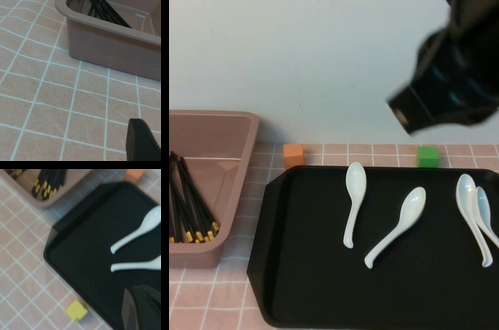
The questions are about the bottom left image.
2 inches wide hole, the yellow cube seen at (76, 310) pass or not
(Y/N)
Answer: Y
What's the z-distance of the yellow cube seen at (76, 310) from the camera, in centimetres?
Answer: 42.2 centimetres
